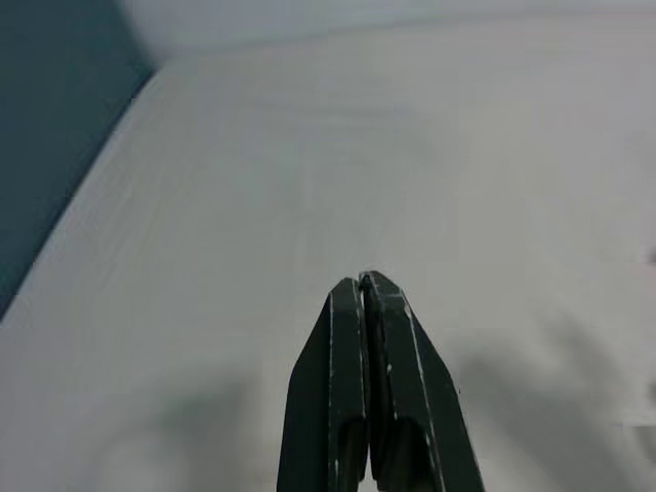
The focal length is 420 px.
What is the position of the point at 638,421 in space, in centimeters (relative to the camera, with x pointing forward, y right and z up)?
(30.7, 22.5, -12.9)

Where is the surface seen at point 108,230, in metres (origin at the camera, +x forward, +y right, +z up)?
(0.521, -0.275, 0.018)

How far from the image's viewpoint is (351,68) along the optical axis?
2.505 ft

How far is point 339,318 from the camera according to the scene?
0.276 feet

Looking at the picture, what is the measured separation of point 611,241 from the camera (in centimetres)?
40.8

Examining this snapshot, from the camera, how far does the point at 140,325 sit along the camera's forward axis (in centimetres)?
42.0

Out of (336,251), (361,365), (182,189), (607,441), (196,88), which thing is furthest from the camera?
(196,88)

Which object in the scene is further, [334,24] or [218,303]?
[334,24]

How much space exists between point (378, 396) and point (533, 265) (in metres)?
0.378

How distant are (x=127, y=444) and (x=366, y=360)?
0.350 meters

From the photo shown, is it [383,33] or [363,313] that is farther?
[383,33]

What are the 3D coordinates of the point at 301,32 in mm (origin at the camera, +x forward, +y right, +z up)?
(826, -56, 419)

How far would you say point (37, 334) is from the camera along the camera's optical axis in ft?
1.414

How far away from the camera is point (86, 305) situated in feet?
1.462

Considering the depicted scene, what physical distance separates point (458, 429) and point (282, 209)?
44.4 cm

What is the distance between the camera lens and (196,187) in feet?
1.813

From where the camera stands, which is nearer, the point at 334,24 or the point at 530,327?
the point at 530,327

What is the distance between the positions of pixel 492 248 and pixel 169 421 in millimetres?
336

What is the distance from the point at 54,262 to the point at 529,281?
52.0 centimetres

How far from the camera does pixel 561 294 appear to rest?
0.378 meters

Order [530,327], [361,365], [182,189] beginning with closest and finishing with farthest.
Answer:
[361,365]
[530,327]
[182,189]

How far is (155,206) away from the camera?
1.768ft

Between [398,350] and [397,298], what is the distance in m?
0.014
